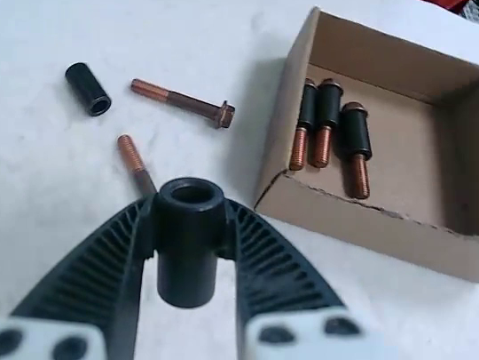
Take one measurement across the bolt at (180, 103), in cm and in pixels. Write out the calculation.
Actual size ≈ 7.1 cm
Opposite edges: (134, 92), (231, 117)
Size in the image = √((231 − 134)² + (117 − 92)²) = 100 px
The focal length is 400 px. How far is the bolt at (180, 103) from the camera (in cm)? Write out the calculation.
Depth = focal length × actual size / size in the image = 400 × 7.1 / 100 = 28.4 cm
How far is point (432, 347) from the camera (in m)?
0.22
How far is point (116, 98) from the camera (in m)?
0.28
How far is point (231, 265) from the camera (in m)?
0.22
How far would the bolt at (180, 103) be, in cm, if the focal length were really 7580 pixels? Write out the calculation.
Depth = focal length × actual size / size in the image = 7580 × 7.1 / 100 = 538.2 cm
